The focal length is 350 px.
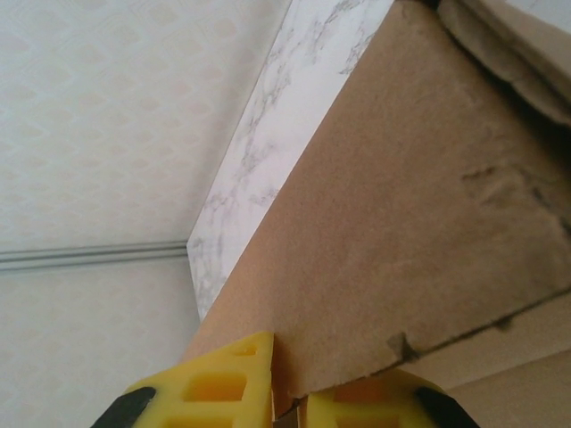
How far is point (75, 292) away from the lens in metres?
0.719

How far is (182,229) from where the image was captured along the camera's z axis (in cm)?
81.1

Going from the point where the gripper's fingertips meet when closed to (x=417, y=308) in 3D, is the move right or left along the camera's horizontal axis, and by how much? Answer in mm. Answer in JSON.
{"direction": "right", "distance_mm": 20}

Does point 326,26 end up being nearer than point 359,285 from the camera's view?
No

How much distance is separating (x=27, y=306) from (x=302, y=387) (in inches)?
31.12

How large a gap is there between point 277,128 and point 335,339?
0.368 metres

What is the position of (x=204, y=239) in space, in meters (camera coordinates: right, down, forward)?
(-0.157, 0.044, 0.684)

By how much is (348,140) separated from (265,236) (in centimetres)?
4.6

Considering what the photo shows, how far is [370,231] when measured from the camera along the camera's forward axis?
6.6cm

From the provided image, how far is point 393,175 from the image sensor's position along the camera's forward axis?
63mm

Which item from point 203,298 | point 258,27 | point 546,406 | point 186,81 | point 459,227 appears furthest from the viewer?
point 203,298

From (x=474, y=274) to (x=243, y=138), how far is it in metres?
0.478

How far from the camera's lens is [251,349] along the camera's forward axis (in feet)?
0.268

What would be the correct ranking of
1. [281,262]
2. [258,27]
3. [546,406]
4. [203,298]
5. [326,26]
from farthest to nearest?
[203,298], [258,27], [326,26], [546,406], [281,262]

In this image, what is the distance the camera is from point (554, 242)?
3.9cm

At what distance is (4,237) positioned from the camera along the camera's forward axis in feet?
2.070

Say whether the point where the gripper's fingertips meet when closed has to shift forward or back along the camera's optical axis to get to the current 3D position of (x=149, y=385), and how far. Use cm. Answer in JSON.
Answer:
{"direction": "back", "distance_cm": 2.9}

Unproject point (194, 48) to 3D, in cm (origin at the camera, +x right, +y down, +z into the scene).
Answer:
(-11.1, -20.4, 42.3)

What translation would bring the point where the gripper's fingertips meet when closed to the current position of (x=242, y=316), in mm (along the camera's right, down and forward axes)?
(-15, -3, 23)

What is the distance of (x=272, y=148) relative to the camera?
427 mm

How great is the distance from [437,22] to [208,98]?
47.6cm

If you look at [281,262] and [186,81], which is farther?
[186,81]

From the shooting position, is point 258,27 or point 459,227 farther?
point 258,27

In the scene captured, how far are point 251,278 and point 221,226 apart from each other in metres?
0.487

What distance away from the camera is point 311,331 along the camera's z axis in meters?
0.077

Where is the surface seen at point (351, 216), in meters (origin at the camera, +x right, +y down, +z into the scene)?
(0.014, 0.000, 0.072)

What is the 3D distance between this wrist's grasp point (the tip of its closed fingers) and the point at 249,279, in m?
0.031
